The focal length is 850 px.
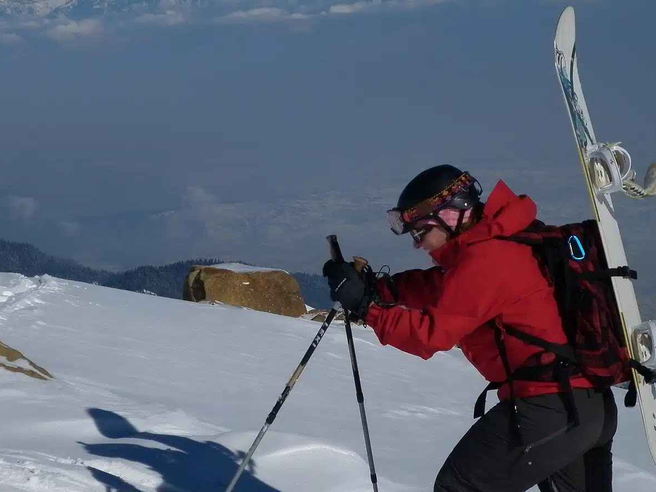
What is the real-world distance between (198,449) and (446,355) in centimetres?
800

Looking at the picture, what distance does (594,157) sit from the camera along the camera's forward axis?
467cm

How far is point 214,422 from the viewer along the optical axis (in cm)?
849

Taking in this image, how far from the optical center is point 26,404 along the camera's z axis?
7367 millimetres

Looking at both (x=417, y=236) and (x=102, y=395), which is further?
(x=102, y=395)

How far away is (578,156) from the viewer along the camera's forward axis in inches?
192

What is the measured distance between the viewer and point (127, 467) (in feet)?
21.0

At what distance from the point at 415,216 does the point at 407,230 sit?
0.41 ft

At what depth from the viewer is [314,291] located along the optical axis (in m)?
48.6

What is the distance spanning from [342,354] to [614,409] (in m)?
8.80

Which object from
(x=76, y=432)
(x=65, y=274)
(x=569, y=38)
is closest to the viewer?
(x=569, y=38)

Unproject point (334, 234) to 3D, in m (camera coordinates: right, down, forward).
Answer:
(0.04, -0.06, 4.77)

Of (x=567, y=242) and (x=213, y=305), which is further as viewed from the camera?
(x=213, y=305)

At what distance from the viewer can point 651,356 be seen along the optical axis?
14.0ft

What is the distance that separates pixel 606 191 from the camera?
15.1ft

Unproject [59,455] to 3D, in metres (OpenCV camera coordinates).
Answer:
(-2.04, 1.60, 6.33)

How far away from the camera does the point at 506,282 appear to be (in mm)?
4133

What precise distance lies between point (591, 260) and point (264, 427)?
7.18 ft

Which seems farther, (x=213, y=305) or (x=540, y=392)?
(x=213, y=305)

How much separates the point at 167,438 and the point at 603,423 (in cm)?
419

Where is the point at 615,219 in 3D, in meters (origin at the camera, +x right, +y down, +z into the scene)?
(1.58, -0.14, 4.81)

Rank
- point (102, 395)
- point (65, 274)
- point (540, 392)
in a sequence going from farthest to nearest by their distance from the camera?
point (65, 274) → point (102, 395) → point (540, 392)

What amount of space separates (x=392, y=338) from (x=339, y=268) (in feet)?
2.07
